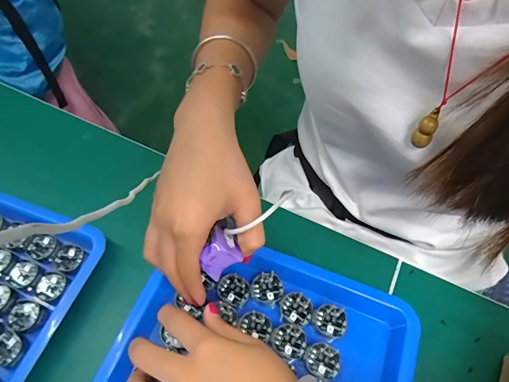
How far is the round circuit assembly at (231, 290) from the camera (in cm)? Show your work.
Edges: (219, 280), (248, 299)
Actual size ≈ 3.0 cm
Size in the image = √((248 − 219)² + (299 − 280)²) = 35 px
Focal length ≈ 370 px
Depth = focal length × actual size ÷ size in the image = 370 × 3.0 ÷ 35 = 31.7 cm
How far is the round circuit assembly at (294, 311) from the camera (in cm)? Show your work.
Edges: (296, 291), (296, 324)
Actual size ≈ 2.8 cm
Size in the image = 324 − 291 = 33 px
Depth = focal length × actual size ÷ size in the image = 370 × 2.8 ÷ 33 = 31.4 cm
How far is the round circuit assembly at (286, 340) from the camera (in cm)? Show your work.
Edges: (289, 323), (289, 362)
Actual size ≈ 3.1 cm
Size in the image = 362 − 323 = 39 px
Depth = focal length × actual size ÷ size in the image = 370 × 3.1 ÷ 39 = 29.4 cm
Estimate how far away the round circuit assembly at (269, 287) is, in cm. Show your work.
Edges: (271, 270), (271, 304)
Actual size ≈ 2.9 cm
Size in the image = 304 − 270 = 34 px
Depth = focal length × actual size ÷ size in the image = 370 × 2.9 ÷ 34 = 31.6 cm
